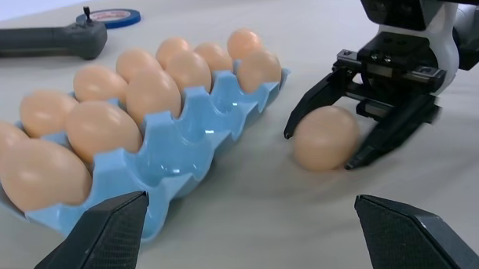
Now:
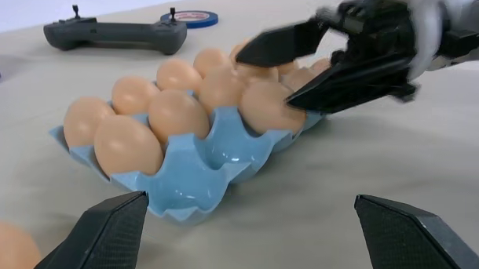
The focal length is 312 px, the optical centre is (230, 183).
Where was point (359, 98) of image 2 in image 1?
moved
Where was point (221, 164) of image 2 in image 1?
[160, 179]
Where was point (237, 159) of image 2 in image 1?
[178, 170]
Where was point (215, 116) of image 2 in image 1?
[146, 125]
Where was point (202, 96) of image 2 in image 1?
[129, 104]
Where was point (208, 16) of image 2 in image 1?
[129, 14]
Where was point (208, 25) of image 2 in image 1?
[130, 24]
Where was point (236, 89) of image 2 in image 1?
[166, 91]
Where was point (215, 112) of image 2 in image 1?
[146, 120]
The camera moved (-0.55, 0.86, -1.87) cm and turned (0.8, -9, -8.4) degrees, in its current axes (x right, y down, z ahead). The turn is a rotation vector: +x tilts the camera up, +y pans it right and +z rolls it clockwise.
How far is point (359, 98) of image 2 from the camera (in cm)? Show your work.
Same point in image 1: it moved, so can't triangulate
Depth ≈ 19.6 cm
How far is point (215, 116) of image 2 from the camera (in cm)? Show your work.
Same point in image 1: (146, 125)
Lens distortion: small
With the camera's turn undone = (146, 125) rotated by (-0.8, 9, 8.4) degrees = (205, 123)
Disparity in x = 205 − 215 = -10 px
Pixels from centre = 205 − 230 = -25 px
Depth = (focal length × move right − pixels from centre × move ahead) ÷ disparity = (312 × (-0.55) − (-25) × (-1.87)) ÷ (-10) = (-171.6 − 46.75) ÷ (-10) = -218.35 ÷ (-10) = 21.8 cm
